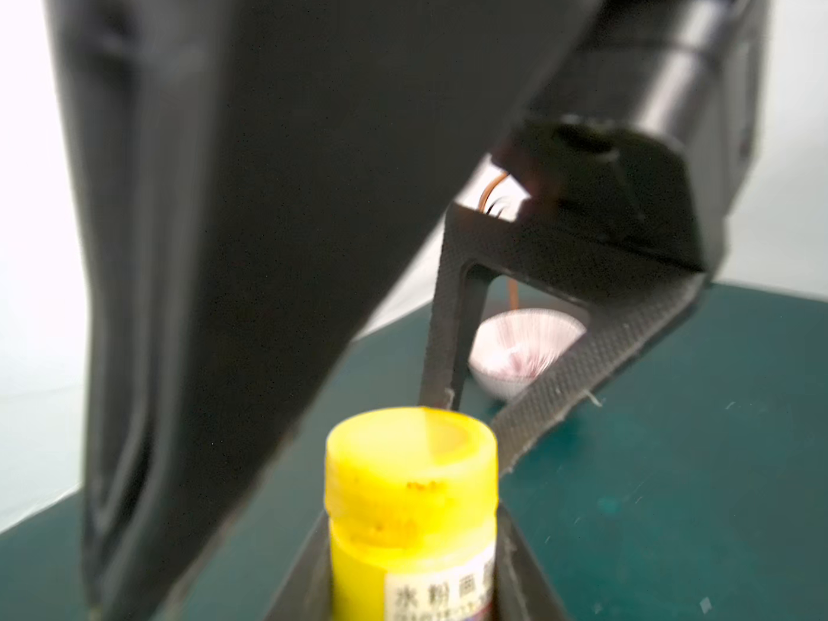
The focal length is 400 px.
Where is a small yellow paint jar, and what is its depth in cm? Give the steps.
Pixel: (411, 460)
Edges: (330, 538), (495, 538)
Span in the image = 495 - 330 = 165 px
Physical span ≈ 3.1 cm
Depth = focal length * physical span / span in the image = 400 * 3.1 / 165 = 7.5 cm
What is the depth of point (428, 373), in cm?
12.4
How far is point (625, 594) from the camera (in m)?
0.231
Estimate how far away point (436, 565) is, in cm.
6.7
